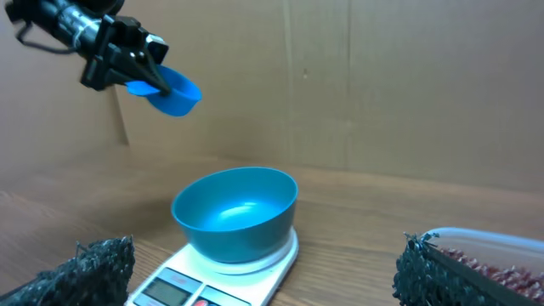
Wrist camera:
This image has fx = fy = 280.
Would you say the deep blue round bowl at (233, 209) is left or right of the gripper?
Left
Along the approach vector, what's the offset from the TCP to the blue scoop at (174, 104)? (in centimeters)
31.5 cm
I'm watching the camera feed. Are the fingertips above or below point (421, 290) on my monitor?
Above
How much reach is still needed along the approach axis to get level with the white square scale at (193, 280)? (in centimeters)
17.1 cm
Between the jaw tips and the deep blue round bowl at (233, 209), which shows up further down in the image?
The jaw tips
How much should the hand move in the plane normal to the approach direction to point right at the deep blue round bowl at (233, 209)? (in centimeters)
Left: 6.1 cm, down: 19.8 cm
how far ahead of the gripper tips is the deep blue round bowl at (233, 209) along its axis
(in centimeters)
29.4 cm
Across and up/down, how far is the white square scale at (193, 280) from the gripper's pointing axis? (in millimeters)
Left: 96 mm, down: 216 mm
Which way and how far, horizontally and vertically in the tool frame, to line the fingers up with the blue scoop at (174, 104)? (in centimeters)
Left: 13.9 cm, down: 3.2 cm
